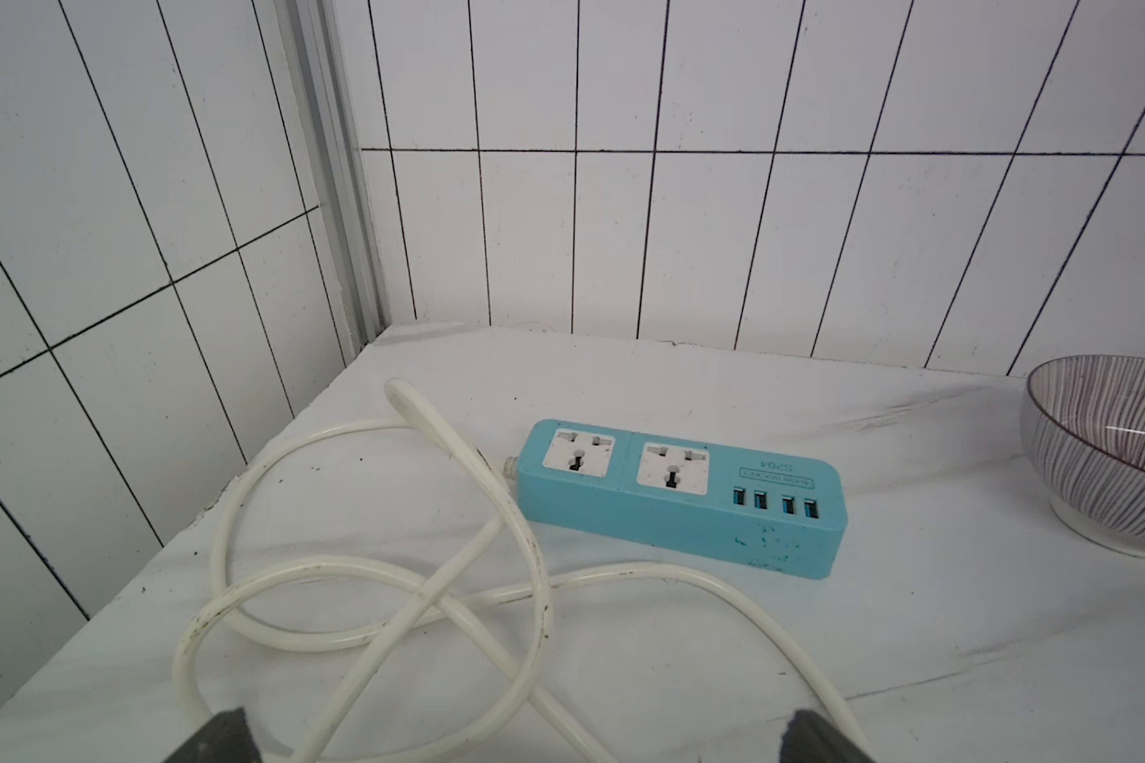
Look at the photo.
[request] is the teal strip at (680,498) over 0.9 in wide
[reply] Yes
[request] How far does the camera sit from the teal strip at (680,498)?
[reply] 25 cm
